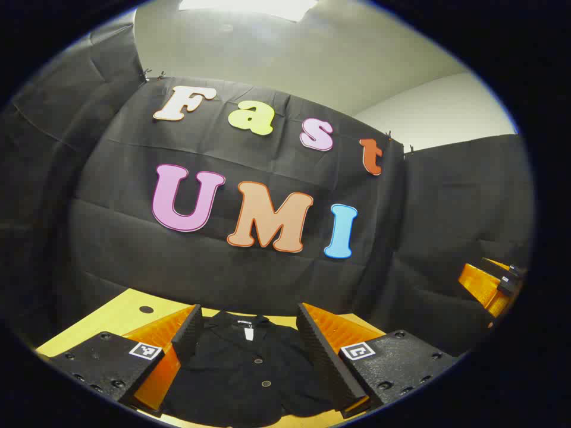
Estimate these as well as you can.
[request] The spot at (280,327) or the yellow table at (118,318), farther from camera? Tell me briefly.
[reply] Probably the spot at (280,327).
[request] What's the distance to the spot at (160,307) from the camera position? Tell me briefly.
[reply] Roughly 48.4 cm from the viewpoint.
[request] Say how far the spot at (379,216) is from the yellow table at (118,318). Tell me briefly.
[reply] Roughly 119.5 cm.
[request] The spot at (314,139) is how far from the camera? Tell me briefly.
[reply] Roughly 86.8 cm from the viewpoint.
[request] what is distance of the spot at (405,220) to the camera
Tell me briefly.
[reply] About 81.3 cm from the camera.
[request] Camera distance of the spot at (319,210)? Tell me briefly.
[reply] Somewhere near 82.7 cm.
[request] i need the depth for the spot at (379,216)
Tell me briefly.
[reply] Depth: 91.0 cm.
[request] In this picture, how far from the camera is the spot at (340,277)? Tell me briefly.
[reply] 83.8 cm from the camera.
